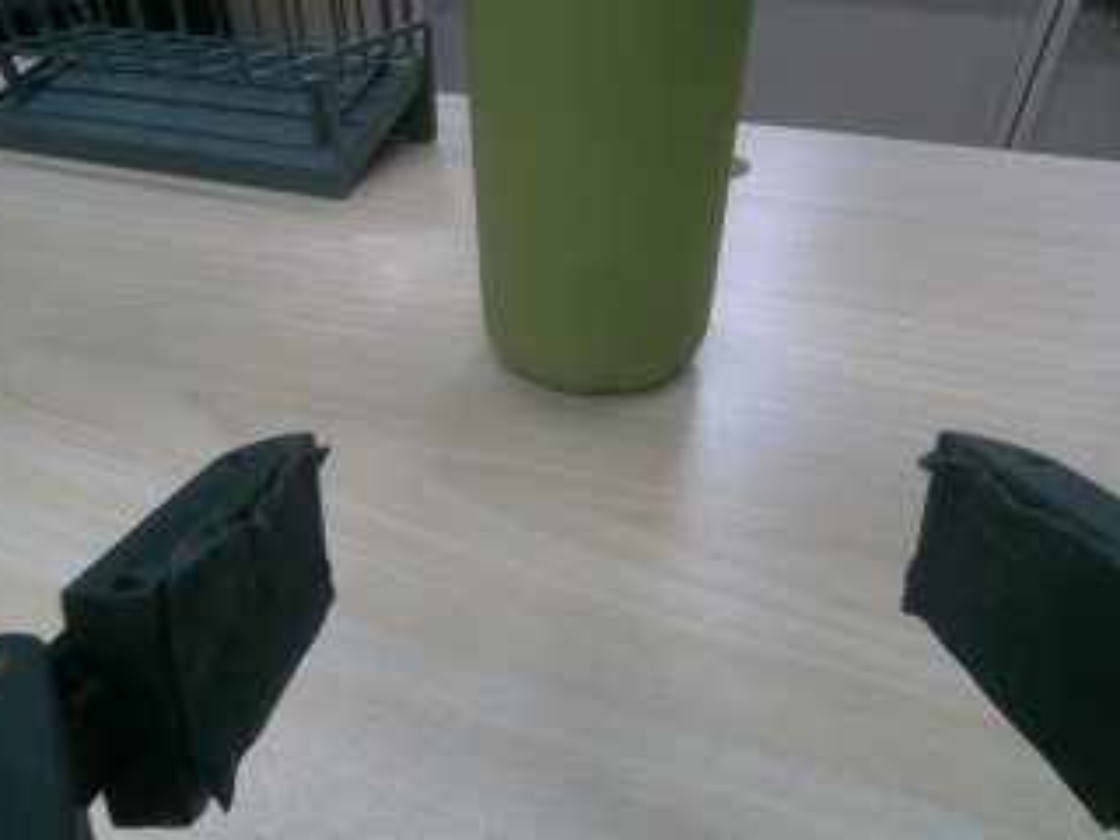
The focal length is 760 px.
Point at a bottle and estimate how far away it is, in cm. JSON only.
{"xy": [603, 194], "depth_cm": 18.6}
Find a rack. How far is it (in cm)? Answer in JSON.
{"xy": [194, 78], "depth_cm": 40.0}
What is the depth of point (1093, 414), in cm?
22.4
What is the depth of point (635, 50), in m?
0.166
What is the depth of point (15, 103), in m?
0.407
